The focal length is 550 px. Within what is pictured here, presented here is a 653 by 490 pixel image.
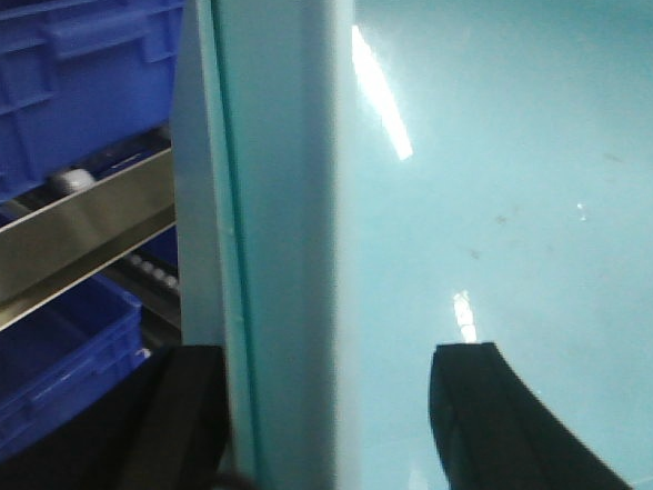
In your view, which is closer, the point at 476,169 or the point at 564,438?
the point at 564,438

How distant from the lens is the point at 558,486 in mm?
70

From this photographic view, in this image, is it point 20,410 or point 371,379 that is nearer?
point 371,379

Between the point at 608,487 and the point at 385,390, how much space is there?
136 millimetres

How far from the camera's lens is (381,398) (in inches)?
7.99

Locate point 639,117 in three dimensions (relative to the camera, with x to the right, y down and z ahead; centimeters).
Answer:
(14.7, -6.0, 25.8)

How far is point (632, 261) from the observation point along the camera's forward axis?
0.252m

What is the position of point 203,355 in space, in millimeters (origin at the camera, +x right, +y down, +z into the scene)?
(-23, 20, 103)

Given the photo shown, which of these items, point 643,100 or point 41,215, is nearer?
point 643,100

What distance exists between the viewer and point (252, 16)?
10.6 cm

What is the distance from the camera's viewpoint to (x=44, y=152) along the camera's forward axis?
18.84 inches

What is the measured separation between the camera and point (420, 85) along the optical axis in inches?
8.19

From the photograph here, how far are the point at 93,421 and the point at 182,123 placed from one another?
0.170 meters

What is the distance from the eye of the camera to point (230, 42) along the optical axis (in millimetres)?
115

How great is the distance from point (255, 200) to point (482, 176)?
13.6 centimetres

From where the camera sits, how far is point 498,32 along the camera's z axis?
224 millimetres

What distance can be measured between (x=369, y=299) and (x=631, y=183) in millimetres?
144
